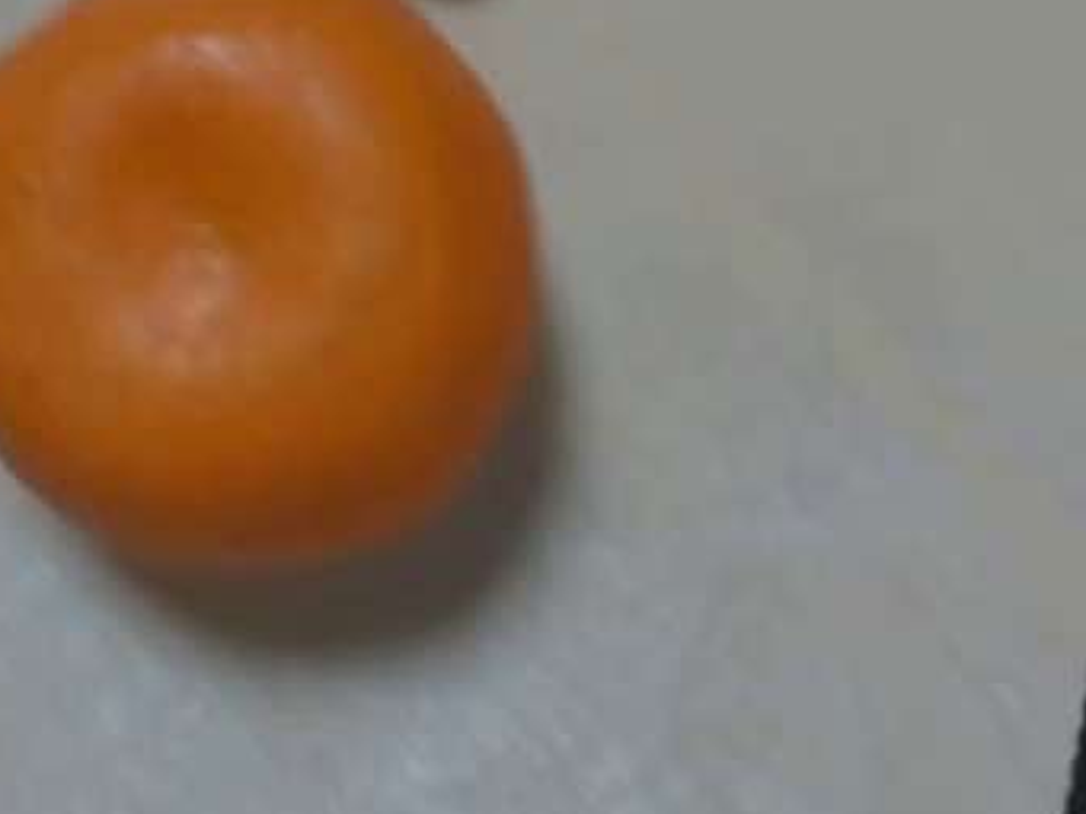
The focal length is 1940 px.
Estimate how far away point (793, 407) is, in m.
0.272
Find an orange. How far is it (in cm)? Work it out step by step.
Location: (225, 241)
Edge pixels: (46, 24), (431, 509)
Size in the image = √((431 − 46)² + (509 − 24)²) = 619 px
True size ≈ 7.1 cm
Depth = focal length × true size ÷ size in the image = 1940 × 7.1 ÷ 619 = 22.3 cm
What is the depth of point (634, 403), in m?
0.271
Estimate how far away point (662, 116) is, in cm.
27.2
